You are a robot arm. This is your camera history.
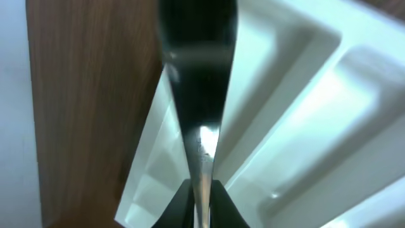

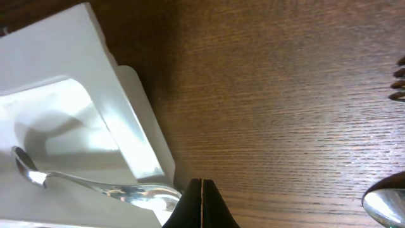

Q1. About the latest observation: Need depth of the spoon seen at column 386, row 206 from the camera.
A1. 4.9 inches.

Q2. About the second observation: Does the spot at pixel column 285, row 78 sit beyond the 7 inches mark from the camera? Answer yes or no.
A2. No.

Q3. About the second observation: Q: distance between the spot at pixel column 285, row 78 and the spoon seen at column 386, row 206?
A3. 4.1 inches.

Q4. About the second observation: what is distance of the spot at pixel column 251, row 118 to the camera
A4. 4.8 inches.

